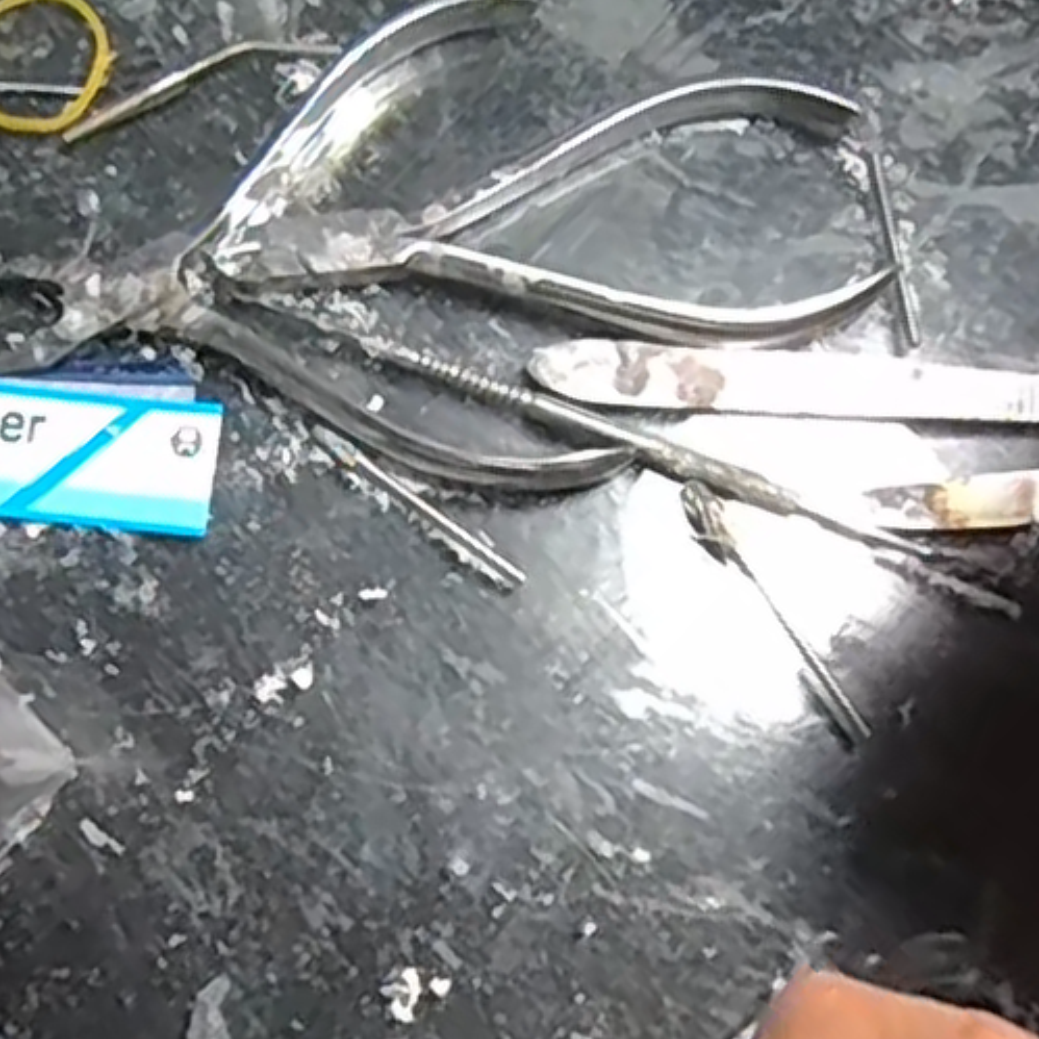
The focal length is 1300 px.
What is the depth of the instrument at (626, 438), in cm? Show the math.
Edge pixels: (251, 293), (1019, 607)
True span ≈ 15.0 cm
Span in the image = √((1019 - 251)² + (607 - 293)²) = 830 px
Depth = focal length · true span / span in the image = 1300 · 15.0 / 830 = 23.5 cm
